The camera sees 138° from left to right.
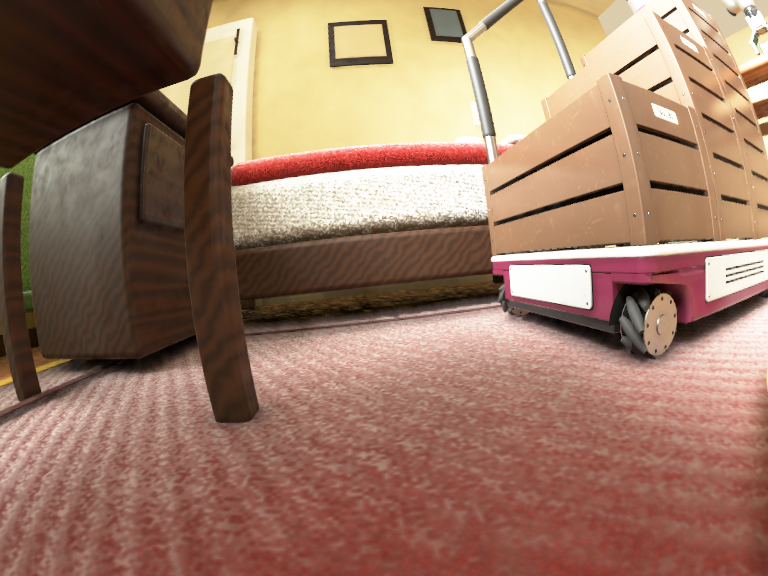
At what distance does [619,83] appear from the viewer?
28.4 cm

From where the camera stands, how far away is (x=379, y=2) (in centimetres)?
203.0

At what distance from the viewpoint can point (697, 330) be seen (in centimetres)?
37.7

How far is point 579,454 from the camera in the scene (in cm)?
19.7

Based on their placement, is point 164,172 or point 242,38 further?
point 242,38

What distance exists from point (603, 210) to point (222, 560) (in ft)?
1.81

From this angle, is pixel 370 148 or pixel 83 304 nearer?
pixel 83 304

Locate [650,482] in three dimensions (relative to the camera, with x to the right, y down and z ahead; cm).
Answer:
(18.4, 13.4, 13.5)

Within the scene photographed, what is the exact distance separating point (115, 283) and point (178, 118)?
0.46m

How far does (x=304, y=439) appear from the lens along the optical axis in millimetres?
287

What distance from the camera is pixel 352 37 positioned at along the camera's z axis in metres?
2.01

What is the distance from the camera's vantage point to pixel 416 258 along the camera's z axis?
96.0cm

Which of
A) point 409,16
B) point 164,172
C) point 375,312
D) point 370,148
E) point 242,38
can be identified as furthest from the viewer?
point 409,16

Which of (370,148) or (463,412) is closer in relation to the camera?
(463,412)

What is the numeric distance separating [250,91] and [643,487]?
8.674 ft

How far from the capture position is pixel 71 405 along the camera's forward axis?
1.043 ft

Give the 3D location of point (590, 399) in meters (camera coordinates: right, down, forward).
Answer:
(0.223, 0.120, 0.279)

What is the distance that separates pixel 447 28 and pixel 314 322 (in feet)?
8.79

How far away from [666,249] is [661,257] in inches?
0.58

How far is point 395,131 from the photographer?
2.12 metres

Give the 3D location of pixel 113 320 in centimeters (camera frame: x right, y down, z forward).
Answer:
(-55.9, 6.7, 49.0)

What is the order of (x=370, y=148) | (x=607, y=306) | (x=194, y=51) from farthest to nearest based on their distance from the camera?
(x=370, y=148), (x=607, y=306), (x=194, y=51)

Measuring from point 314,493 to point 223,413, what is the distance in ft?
0.60
